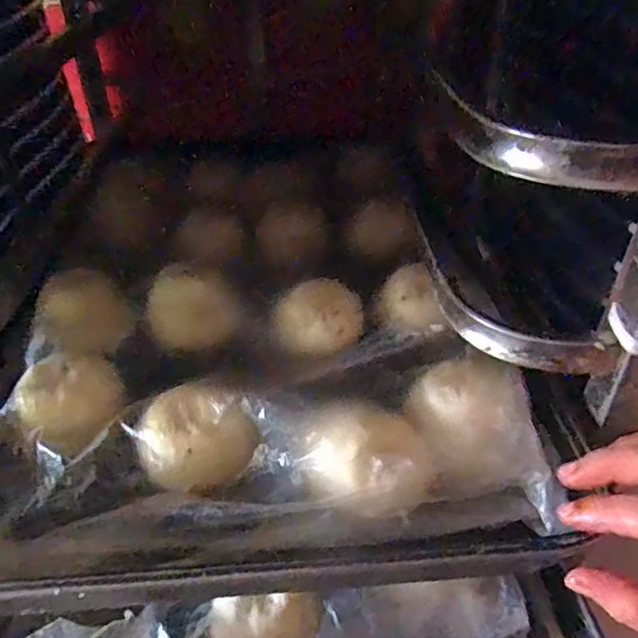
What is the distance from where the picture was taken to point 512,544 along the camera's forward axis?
304 millimetres

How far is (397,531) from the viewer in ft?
0.980

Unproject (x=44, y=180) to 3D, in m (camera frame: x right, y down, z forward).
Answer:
(-0.265, -0.134, 0.550)

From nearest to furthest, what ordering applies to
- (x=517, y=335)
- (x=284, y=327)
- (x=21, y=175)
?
(x=517, y=335) → (x=284, y=327) → (x=21, y=175)

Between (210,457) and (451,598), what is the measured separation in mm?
166

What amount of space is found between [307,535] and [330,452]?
0.145 feet

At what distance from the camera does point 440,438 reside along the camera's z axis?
313mm

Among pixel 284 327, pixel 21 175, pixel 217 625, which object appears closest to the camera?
pixel 217 625

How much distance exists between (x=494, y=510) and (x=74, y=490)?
0.227 m

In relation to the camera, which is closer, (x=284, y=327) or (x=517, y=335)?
(x=517, y=335)

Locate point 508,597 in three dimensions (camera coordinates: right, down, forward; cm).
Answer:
(11.0, 16.2, 33.2)

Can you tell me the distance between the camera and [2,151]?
1.685 feet

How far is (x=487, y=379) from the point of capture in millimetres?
331

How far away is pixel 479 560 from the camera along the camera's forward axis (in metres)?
0.303

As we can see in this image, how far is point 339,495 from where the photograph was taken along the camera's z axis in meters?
0.300

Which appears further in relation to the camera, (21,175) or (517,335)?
(21,175)

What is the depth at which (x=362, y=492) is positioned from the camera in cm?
30.0

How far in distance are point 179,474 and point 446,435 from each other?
149 mm

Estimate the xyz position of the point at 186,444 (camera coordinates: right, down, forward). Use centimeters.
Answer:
(-7.4, 7.0, 31.8)

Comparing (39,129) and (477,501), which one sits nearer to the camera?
(477,501)

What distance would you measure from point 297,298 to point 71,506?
0.662ft

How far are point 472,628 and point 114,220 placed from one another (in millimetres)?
502

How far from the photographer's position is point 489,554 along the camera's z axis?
0.996 ft
